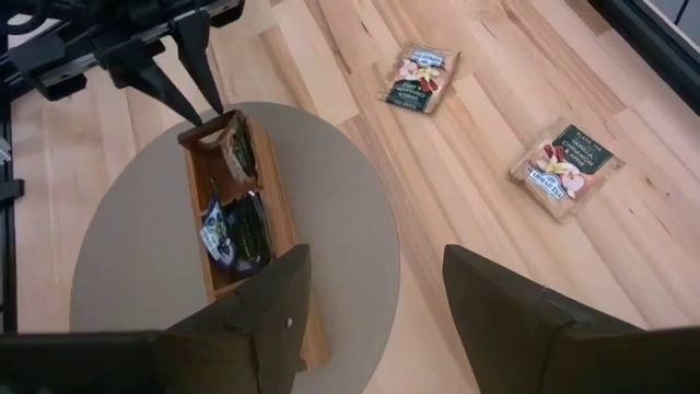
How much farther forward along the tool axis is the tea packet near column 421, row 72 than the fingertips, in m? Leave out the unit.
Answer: 0.297
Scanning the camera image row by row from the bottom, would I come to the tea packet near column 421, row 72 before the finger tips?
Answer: no
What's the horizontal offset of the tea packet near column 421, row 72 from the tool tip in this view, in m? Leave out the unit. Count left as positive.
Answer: -0.066
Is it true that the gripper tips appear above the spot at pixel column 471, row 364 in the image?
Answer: yes
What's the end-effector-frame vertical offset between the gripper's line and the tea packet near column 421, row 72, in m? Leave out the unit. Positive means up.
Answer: 0.050
